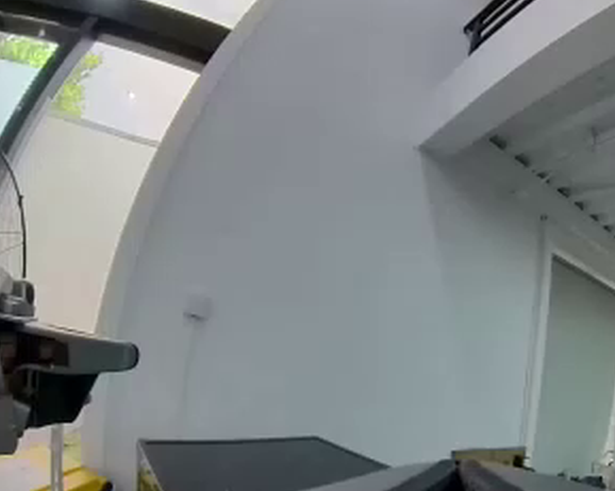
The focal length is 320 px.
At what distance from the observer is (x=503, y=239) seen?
185.0 centimetres

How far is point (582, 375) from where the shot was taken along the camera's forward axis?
200.4 cm

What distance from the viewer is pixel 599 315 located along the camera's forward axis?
2.22m

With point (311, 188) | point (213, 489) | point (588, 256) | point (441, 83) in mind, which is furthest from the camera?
point (588, 256)

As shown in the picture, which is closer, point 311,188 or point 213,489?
point 213,489

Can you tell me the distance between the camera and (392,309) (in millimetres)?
1566

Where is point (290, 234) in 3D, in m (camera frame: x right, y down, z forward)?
(-0.077, -0.048, 1.552)

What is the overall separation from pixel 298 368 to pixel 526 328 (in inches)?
59.68

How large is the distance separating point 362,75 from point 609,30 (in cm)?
133.0

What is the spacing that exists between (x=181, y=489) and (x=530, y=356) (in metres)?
2.07

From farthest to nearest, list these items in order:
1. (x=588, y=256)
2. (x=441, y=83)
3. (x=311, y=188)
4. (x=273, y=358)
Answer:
(x=588, y=256), (x=441, y=83), (x=311, y=188), (x=273, y=358)

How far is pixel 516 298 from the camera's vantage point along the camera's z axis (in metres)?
1.77

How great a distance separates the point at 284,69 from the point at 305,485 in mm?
1835

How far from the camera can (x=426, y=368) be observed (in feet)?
5.01

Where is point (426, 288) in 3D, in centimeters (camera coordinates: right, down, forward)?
(62.1, 22.1, 163.7)

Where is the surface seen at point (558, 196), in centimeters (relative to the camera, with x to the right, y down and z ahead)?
(182.8, -46.1, 193.6)

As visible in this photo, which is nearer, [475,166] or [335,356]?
[335,356]

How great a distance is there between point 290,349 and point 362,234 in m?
0.65

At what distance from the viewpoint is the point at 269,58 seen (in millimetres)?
1742

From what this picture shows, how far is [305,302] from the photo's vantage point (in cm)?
149.0

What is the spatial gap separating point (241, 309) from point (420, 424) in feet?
3.44

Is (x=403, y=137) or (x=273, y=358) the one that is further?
(x=403, y=137)

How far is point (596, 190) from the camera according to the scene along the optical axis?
1725 mm
